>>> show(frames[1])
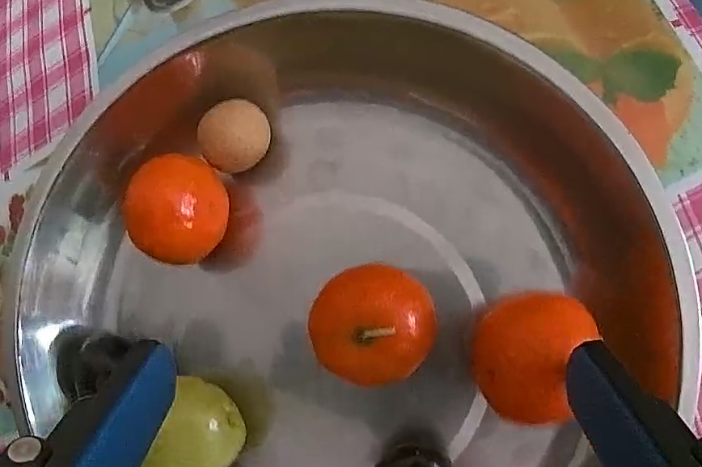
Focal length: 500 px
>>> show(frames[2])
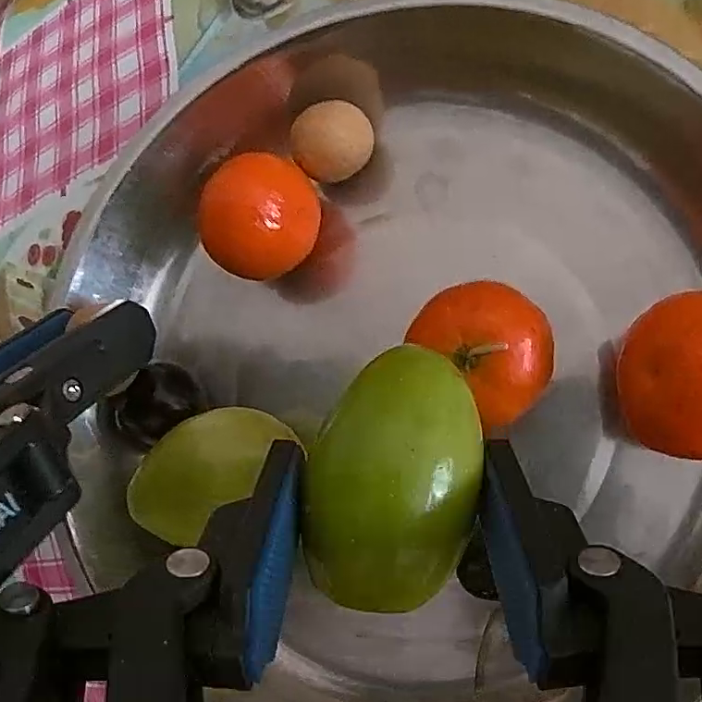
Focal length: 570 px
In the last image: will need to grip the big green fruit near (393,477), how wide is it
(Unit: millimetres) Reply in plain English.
35 millimetres
